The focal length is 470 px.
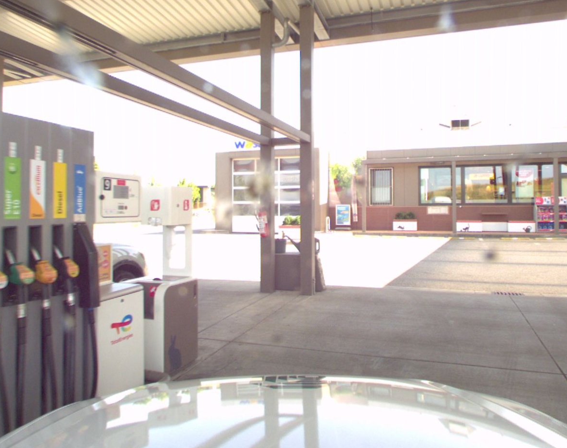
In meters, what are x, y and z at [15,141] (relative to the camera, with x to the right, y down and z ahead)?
(-1.49, -0.45, 2.57)

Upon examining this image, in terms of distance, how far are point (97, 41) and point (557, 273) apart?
9.79m

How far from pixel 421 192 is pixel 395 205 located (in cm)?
126

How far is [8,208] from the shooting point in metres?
2.53

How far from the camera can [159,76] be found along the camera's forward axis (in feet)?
12.4

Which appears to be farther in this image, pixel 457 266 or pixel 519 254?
pixel 519 254

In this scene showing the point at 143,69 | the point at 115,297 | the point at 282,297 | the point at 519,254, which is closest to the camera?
the point at 115,297

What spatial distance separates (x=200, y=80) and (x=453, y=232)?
54.8 ft

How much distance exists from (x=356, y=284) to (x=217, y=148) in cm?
1514

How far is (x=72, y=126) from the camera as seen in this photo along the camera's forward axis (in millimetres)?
2940

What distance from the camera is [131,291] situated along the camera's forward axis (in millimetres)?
3499

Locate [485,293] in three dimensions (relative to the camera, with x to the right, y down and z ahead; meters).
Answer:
(3.27, 1.09, 7.68)

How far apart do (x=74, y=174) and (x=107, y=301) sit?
2.96 feet

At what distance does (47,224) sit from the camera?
2.79 metres

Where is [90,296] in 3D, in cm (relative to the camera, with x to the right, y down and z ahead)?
(-122, 44, 296)

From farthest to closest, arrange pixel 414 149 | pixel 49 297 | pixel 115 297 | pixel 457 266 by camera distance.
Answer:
pixel 414 149 > pixel 457 266 > pixel 115 297 > pixel 49 297

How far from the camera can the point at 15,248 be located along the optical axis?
2.56m

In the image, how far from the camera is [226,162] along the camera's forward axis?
22.1 meters

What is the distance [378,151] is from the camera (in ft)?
70.5

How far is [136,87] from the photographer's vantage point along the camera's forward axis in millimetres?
4354

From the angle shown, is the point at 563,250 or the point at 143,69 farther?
the point at 563,250

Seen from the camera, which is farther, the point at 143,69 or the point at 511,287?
the point at 511,287

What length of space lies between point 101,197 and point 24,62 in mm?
1140
